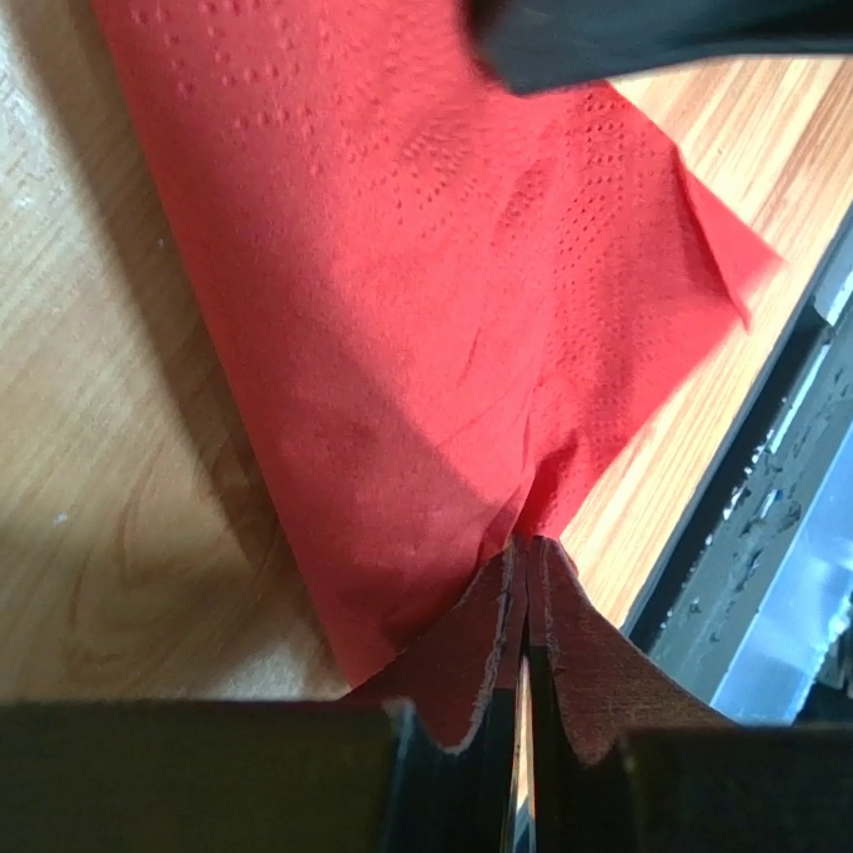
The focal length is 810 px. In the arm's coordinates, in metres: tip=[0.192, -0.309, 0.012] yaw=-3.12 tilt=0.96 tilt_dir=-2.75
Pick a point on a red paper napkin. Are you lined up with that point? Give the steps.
Red paper napkin: pixel (470, 264)
Spot straight below the gripper: (479, 538)
Offset right in the image ≈ -0.013 m
Offset up in the image ≈ 0.060 m
Image right, in the arm's axes = (cos(yaw), sin(yaw)) = (cos(-3.12), sin(-3.12)) = (-1.000, -0.022)
Image up, in the arm's axes = (-sin(yaw), cos(yaw)) = (0.022, -1.000)
Move = offset right × image right + offset up × image up = -0.013 × (-1.000, -0.022) + 0.060 × (0.022, -1.000) = (0.014, -0.060) m
Goal = tip + move = (0.192, -0.309) + (0.014, -0.060) = (0.206, -0.369) m
Length of the move = √(0.014² + (-0.060)²) = 0.062 m
Lined up (within 0.02 m)? 0.062 ≥ 0.02, so no
